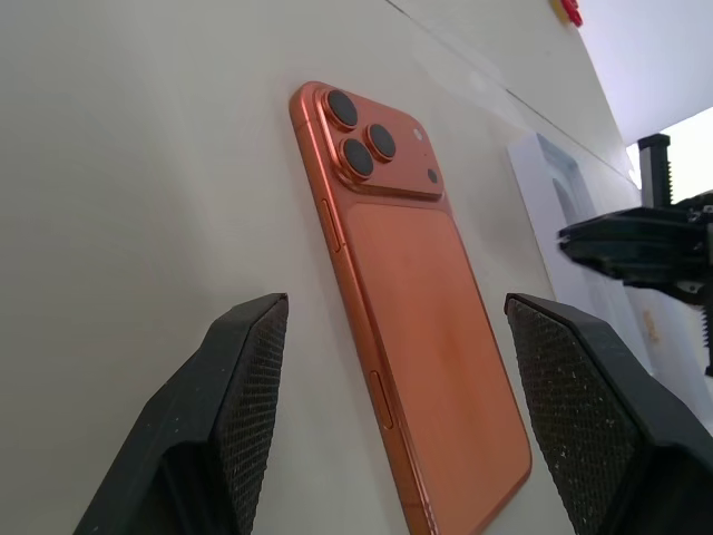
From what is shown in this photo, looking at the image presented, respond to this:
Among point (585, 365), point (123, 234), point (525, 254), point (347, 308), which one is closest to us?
point (585, 365)

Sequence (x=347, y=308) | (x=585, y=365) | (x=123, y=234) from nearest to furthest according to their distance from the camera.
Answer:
(x=585, y=365) < (x=123, y=234) < (x=347, y=308)

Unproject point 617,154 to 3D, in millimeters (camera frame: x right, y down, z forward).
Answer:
(383, -170, 640)

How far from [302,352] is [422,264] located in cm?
6.6

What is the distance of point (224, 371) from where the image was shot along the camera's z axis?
0.224ft

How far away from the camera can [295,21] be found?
0.172 m

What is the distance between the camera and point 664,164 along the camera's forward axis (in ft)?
0.760

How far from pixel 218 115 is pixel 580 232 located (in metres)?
0.160

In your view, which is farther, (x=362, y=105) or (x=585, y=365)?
(x=362, y=105)

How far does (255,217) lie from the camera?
12.4cm

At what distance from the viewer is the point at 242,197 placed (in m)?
0.123

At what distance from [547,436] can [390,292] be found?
7.3 cm

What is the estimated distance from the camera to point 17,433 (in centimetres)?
7.2

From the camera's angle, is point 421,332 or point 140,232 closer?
point 140,232

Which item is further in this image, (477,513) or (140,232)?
(477,513)

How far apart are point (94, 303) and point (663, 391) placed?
0.099 metres

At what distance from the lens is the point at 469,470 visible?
0.476 feet

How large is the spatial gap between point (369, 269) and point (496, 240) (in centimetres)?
12.4

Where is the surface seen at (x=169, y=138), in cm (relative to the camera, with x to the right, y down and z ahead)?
(-4.8, -3.4, 11.2)

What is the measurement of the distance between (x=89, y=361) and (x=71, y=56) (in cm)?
7.2

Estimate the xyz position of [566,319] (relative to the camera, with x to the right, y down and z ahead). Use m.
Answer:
(0.037, 0.009, 0.078)

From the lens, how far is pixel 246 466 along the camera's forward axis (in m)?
0.069

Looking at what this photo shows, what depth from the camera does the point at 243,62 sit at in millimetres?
142
